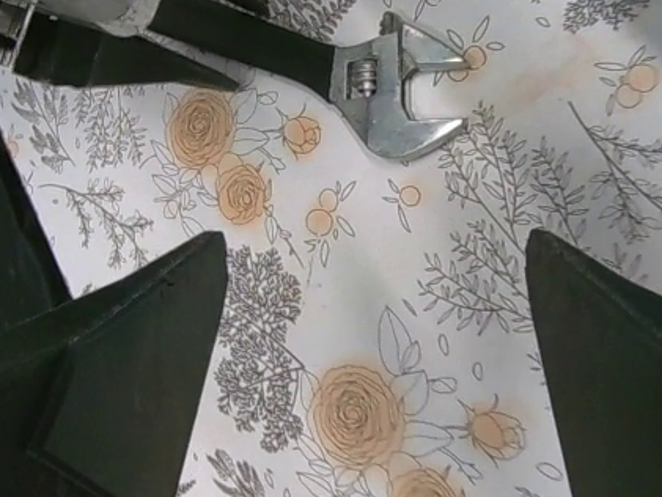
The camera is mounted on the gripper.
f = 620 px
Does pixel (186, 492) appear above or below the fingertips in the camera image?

Below

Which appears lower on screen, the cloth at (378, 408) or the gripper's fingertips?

The cloth at (378, 408)

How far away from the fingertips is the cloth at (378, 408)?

Around 11.4cm

